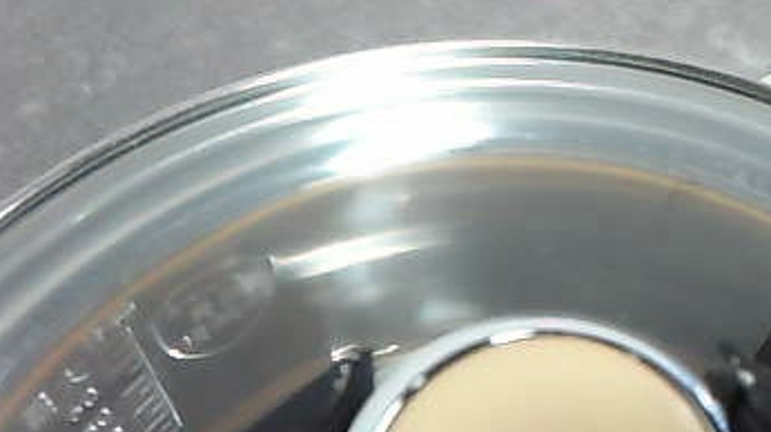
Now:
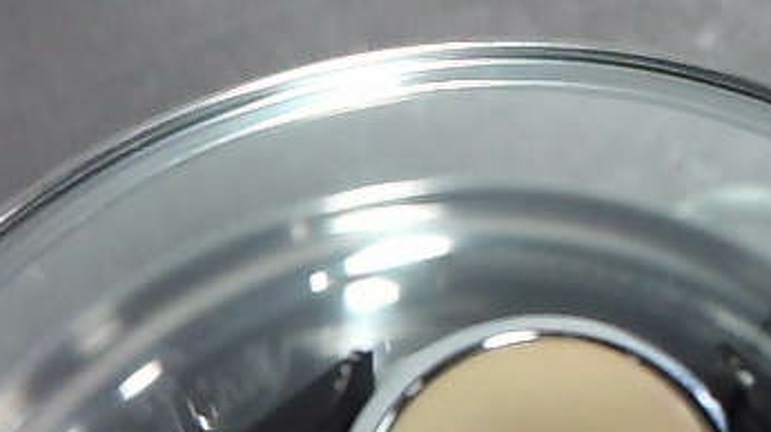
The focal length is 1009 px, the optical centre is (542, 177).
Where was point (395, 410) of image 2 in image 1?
moved
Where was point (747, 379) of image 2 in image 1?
on the gripper
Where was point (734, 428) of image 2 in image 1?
on the gripper
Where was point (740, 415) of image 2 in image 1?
on the gripper
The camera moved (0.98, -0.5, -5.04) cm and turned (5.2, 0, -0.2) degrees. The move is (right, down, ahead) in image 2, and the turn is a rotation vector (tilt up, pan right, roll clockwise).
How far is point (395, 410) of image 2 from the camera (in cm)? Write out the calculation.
In image 1: it moved, so can't triangulate
Depth by eye: about 10.3 cm
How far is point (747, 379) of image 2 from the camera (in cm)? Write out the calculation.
In image 1: it moves with the camera, so can't triangulate
Depth by eye: about 11.8 cm
